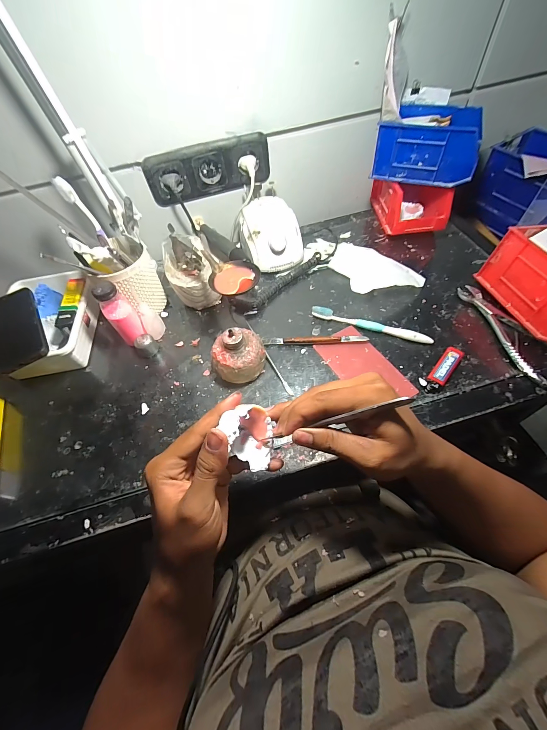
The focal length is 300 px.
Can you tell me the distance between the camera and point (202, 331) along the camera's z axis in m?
0.497

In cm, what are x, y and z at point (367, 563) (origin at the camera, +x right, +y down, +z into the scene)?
(8.9, 18.9, 28.1)

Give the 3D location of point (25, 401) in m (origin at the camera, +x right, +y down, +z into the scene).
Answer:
(-0.381, 0.056, 0.455)

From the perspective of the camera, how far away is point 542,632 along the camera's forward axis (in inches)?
7.69

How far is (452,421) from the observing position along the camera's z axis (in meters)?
0.377

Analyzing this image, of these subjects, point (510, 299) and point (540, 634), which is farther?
point (510, 299)

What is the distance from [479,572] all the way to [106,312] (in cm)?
52.5

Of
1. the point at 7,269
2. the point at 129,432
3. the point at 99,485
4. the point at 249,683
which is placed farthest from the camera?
the point at 7,269

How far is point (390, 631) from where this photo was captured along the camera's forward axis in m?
0.218

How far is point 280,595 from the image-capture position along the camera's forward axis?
286 millimetres

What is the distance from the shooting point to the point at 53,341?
0.489 meters

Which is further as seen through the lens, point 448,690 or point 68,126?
point 68,126

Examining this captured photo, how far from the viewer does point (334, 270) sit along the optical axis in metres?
0.540

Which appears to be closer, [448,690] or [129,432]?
[448,690]

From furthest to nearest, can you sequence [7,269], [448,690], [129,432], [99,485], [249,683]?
[7,269]
[129,432]
[99,485]
[249,683]
[448,690]

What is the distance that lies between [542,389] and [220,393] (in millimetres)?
429

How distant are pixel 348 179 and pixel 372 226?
114 mm

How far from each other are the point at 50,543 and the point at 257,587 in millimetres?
242

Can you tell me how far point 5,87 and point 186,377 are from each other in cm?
44.9

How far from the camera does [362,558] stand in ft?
0.942

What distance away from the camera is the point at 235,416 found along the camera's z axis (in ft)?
0.844

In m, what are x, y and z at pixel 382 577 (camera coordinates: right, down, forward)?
(0.100, 0.195, 0.271)

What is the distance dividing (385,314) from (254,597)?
0.419 meters
